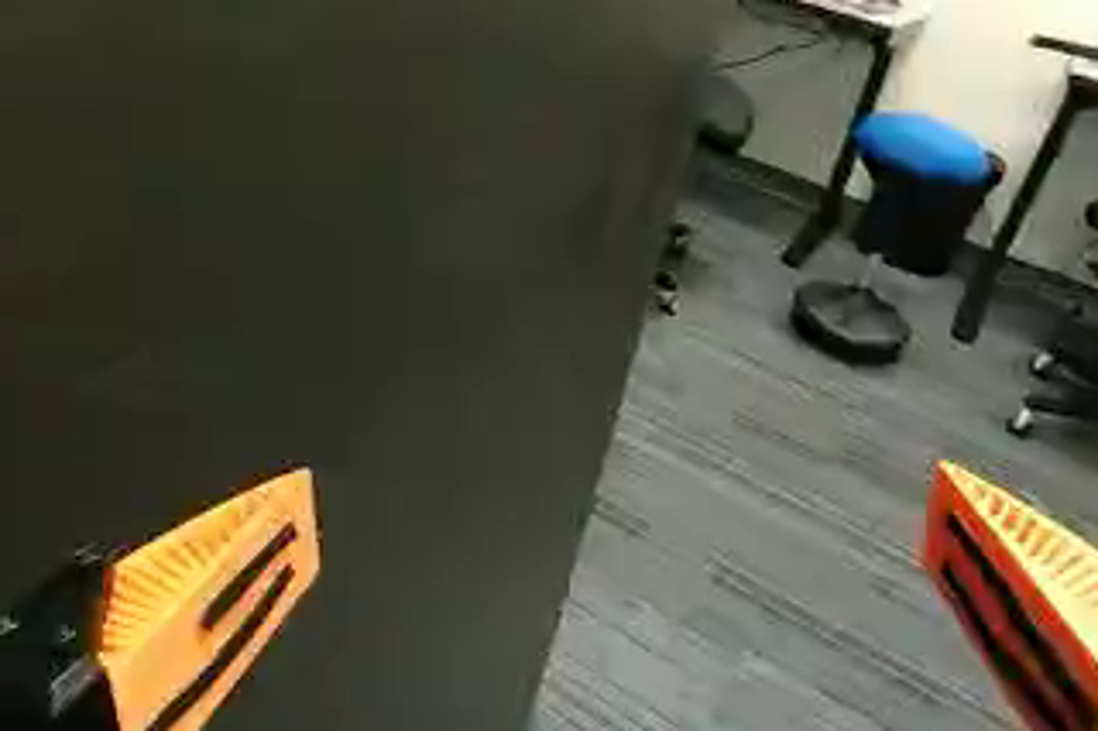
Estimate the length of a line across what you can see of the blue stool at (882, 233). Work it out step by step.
True size ≈ 63.7 cm
Endpoints: (817, 348), (945, 124)
Size in the image = √((945 - 817)² + (348 - 124)²) = 258 px
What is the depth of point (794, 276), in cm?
253.9
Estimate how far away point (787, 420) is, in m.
1.849
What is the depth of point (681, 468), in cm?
161.9
